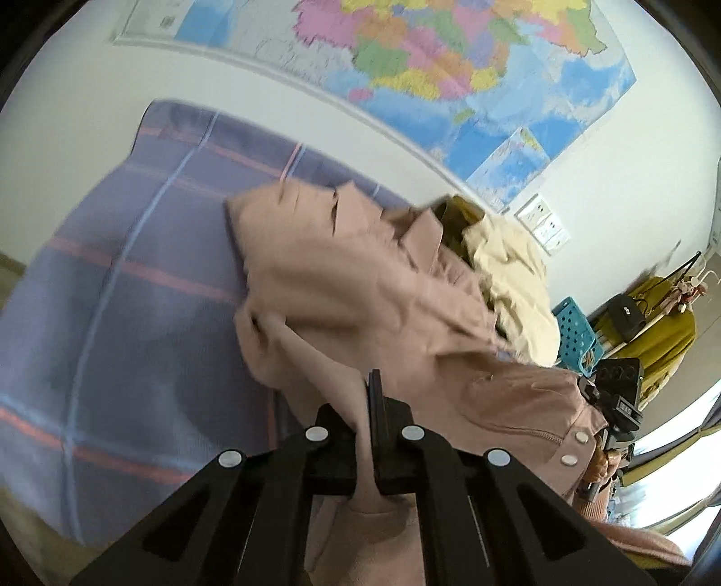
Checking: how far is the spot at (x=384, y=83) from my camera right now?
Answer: 341 mm.
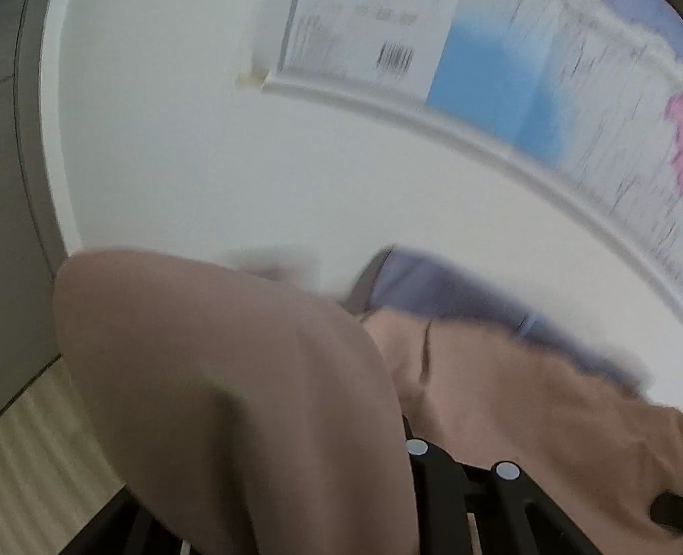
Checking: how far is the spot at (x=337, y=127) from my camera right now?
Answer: 231 mm.
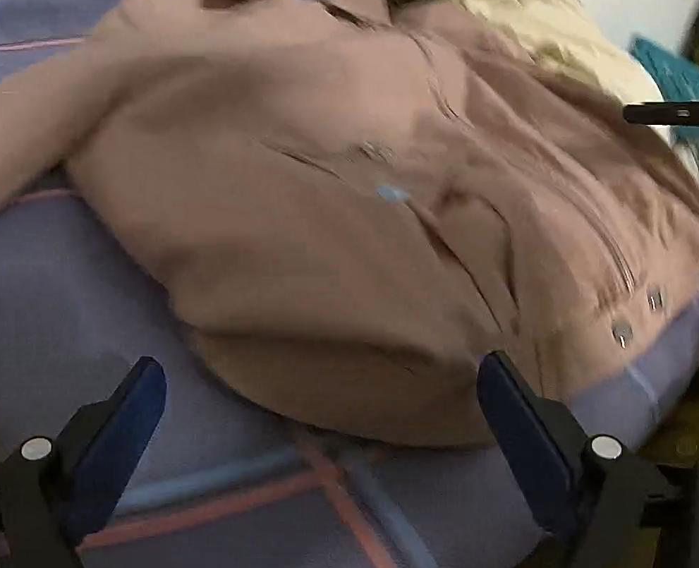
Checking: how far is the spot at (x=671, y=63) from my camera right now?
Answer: 681 mm.
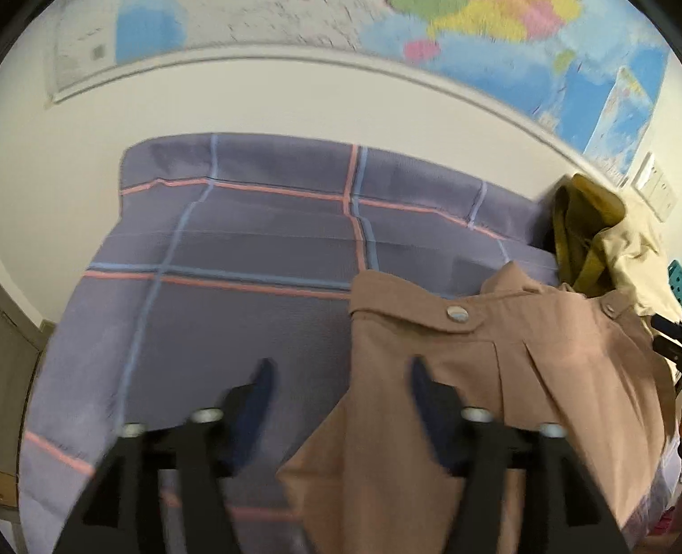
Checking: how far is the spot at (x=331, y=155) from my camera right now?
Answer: 283 mm.
